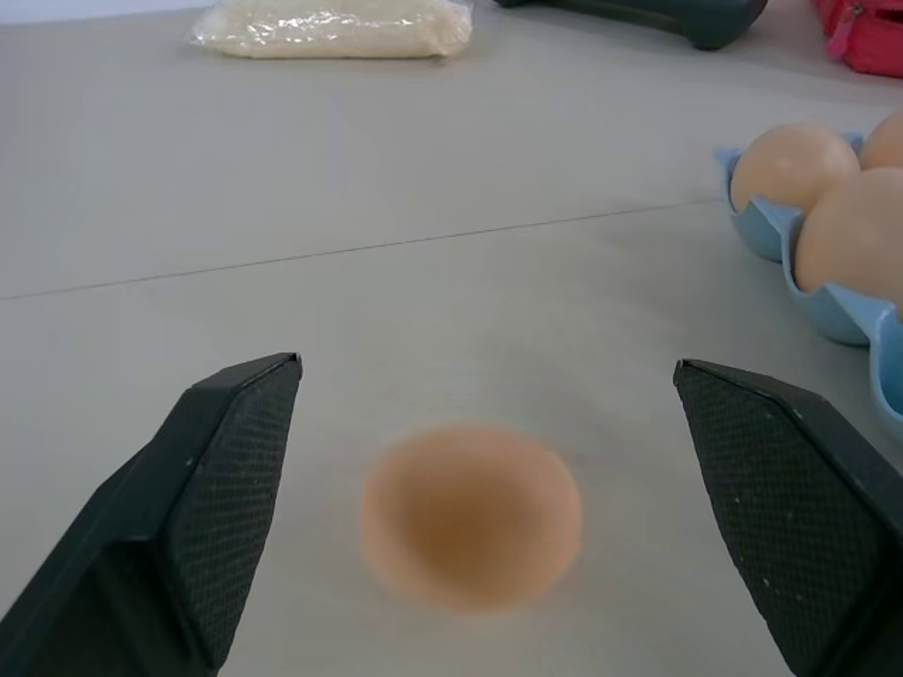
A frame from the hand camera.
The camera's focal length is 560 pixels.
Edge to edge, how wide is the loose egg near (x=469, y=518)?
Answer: 50 mm
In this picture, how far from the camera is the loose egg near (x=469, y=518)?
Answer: 126 mm
